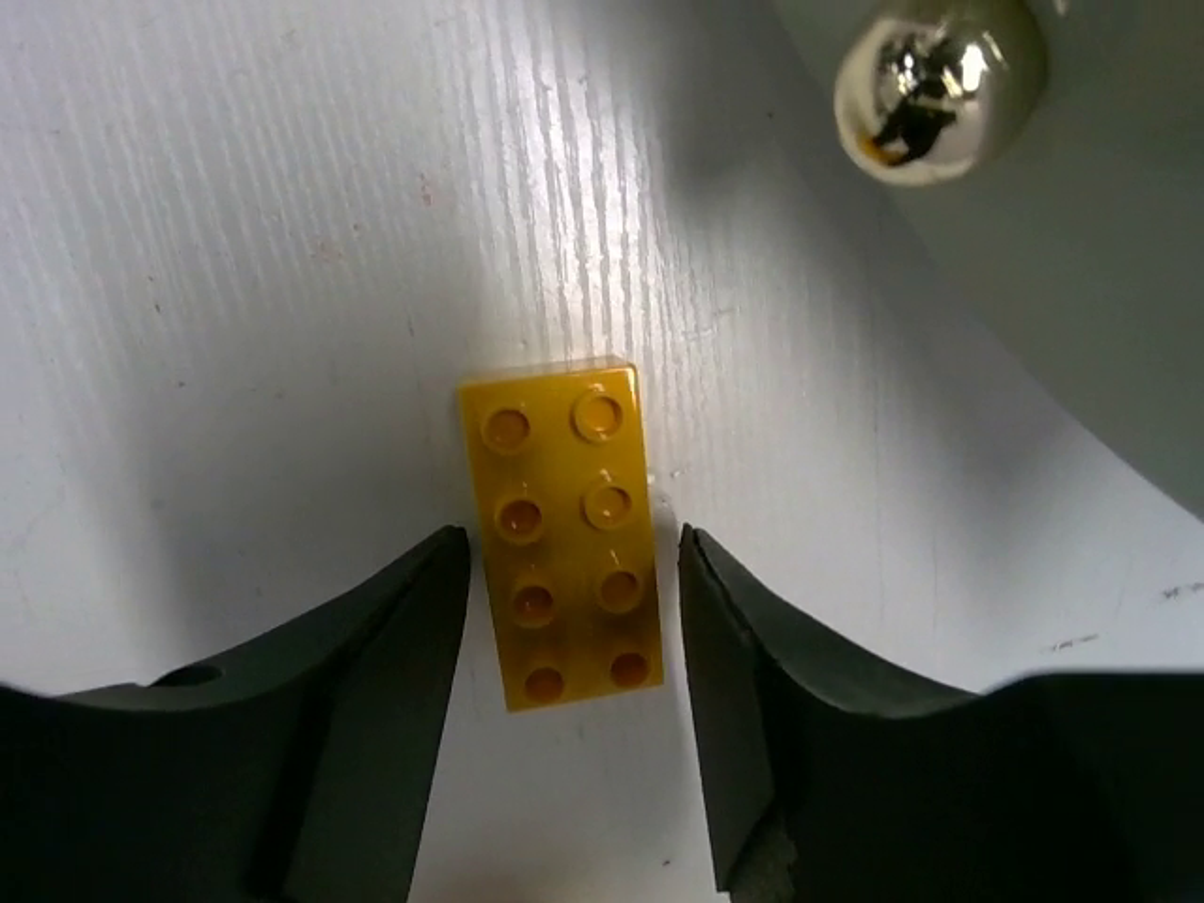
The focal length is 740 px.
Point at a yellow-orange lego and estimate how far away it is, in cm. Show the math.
Pixel: (554, 437)
Edge pixels: (545, 371), (593, 696)
Size in the image = √((593 - 545)² + (696 - 371)²) = 329 px
Actual size ≈ 6.6 cm
Depth = focal length × actual size / size in the image = 740 × 6.6 / 329 = 14.8 cm
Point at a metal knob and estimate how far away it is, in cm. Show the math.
Pixel: (943, 76)
Edge pixels: (836, 93), (1039, 93)
Size in the image = 1039 - 836 = 203 px
Actual size ≈ 2.2 cm
Depth = focal length × actual size / size in the image = 740 × 2.2 / 203 = 8.0 cm
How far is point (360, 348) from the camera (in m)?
0.137
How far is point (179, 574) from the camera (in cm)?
14.1
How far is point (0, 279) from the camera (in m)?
0.125
